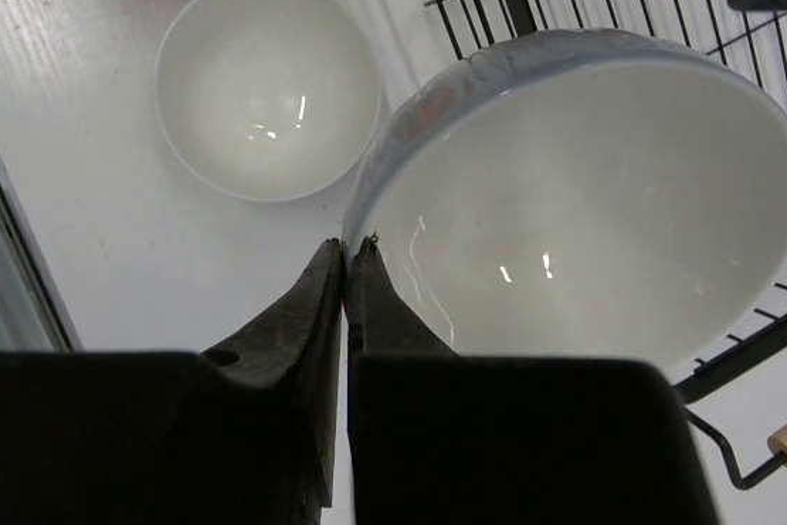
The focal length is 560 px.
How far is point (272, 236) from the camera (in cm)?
36.7
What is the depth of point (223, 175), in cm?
31.5
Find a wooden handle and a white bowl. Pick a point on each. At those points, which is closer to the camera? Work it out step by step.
Wooden handle: at (782, 441), depth ≈ 25.3 cm
White bowl: at (268, 81), depth ≈ 35.1 cm
Compare the depths: 25.3 < 35.1
Answer: wooden handle
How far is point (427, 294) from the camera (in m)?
0.176
